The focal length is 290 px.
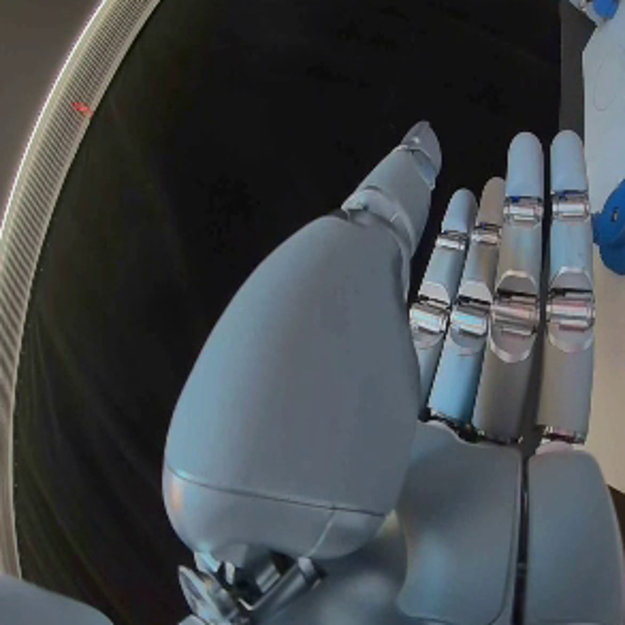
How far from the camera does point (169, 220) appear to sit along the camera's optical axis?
2.312 feet

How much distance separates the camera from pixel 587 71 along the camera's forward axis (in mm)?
164

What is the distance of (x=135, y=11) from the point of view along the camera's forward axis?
2.694ft

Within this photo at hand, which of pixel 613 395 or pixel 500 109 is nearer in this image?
pixel 613 395

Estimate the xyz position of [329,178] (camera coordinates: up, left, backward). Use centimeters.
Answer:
(23.4, -3.3, -60.8)

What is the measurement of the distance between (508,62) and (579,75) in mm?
469

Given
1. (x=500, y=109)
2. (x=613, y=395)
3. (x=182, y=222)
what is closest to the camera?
(x=613, y=395)

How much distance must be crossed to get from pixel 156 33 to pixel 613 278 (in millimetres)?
1328

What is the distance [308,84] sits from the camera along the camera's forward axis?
633mm

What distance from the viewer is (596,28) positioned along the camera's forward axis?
13.6 cm

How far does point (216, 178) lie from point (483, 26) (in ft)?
2.559

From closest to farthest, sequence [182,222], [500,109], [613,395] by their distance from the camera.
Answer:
[613,395]
[500,109]
[182,222]

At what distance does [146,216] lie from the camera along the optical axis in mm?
728

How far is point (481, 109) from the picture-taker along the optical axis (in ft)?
1.694

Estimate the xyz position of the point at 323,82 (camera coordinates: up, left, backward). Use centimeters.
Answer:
(44.9, -1.2, -62.4)

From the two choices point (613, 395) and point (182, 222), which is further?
point (182, 222)

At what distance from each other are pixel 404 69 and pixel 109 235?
903 mm

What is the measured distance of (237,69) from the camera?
27.04 inches

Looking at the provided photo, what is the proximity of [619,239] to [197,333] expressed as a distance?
72.4cm

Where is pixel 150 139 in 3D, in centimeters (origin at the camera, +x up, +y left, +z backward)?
(38.5, 50.5, -75.0)

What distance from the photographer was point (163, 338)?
69.3 cm

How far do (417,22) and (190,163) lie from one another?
677mm
